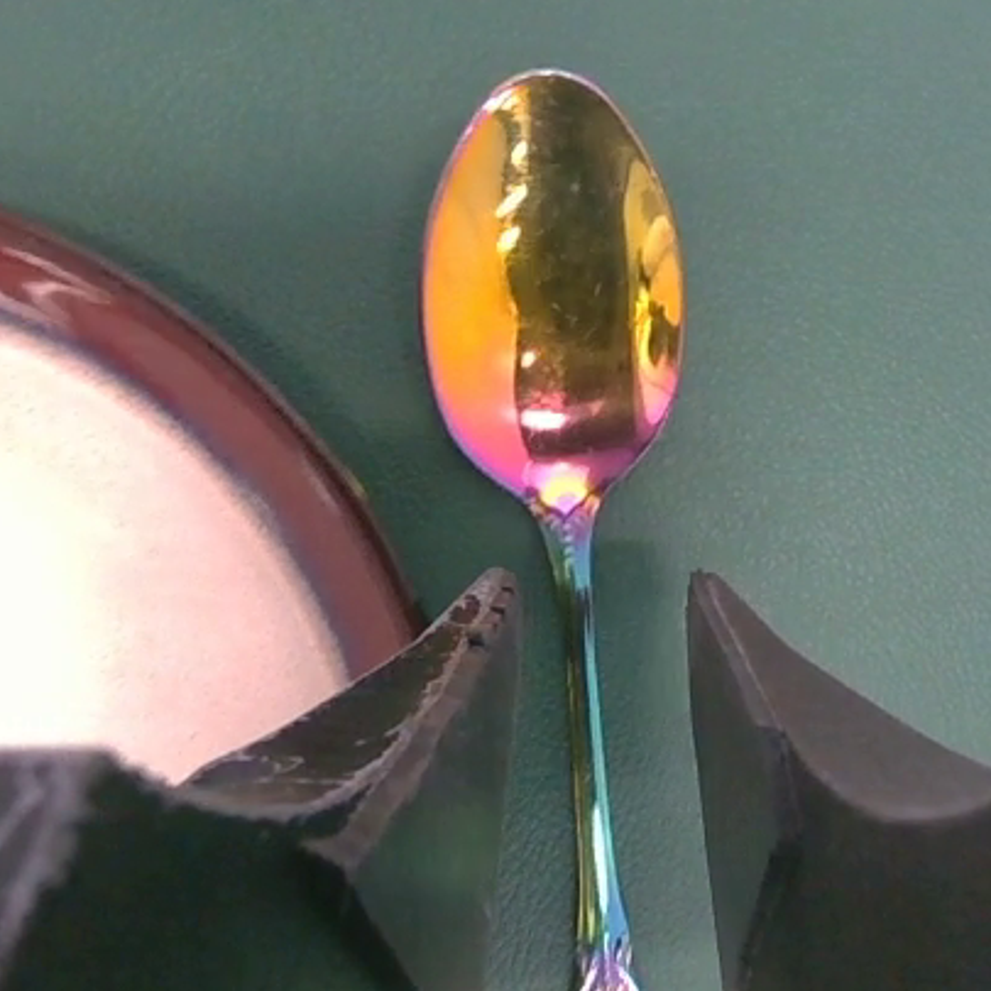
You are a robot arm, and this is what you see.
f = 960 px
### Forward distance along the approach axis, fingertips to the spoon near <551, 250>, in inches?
1.3 in

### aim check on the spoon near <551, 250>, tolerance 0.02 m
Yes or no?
No

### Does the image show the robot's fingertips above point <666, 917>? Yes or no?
Yes

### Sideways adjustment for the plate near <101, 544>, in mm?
Left by 78 mm

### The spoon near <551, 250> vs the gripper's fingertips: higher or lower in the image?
Higher

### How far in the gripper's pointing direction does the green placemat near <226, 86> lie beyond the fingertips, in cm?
7.0 cm

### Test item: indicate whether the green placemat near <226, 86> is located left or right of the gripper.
Left

